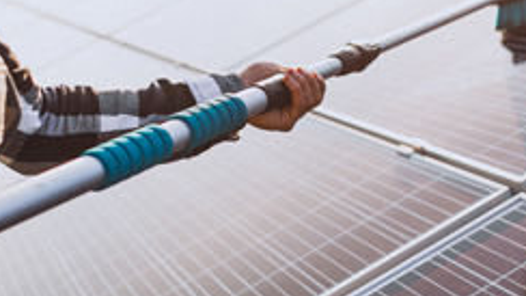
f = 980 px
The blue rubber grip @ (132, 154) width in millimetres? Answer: The blue rubber grip @ (132, 154) is approximately 44 mm in width.
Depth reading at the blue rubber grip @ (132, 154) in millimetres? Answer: The camera is separated from the blue rubber grip @ (132, 154) by 1089 mm.
